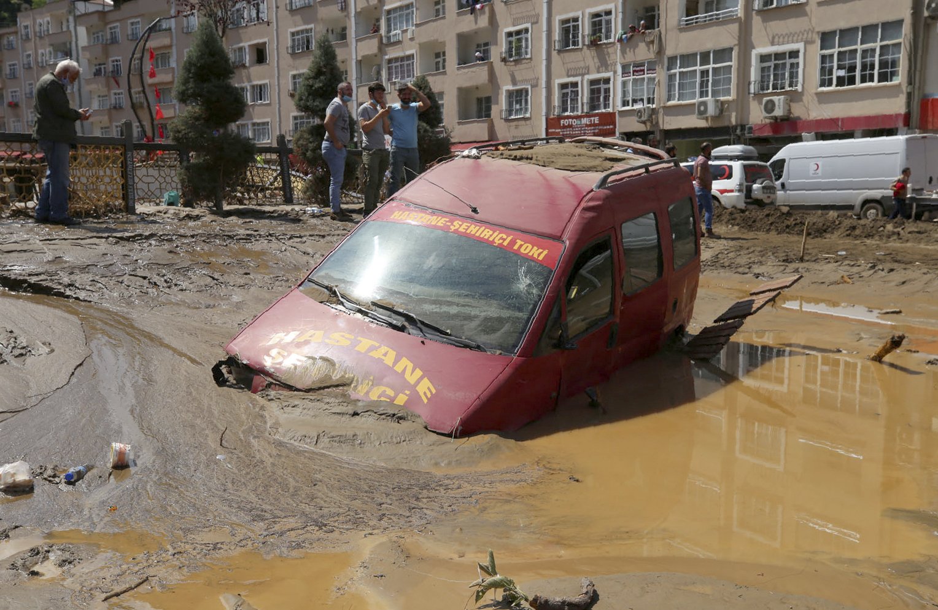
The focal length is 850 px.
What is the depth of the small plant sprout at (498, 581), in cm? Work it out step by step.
Edge pixels: (478, 562), (515, 609)
Actual size ≈ 20.8 cm
Apparent size = √((515 - 478)² + (609 - 562)²) = 60 px
Distance from the camera = focal length · actual size / apparent size = 850 · 20.8 / 60 = 294.7 cm
